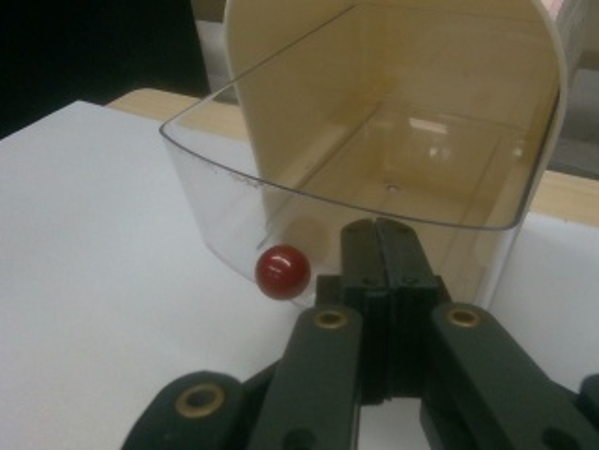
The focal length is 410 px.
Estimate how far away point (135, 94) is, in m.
0.578
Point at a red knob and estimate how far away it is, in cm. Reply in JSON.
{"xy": [283, 272], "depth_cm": 14.1}
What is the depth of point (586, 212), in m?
0.366
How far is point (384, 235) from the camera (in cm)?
10.5
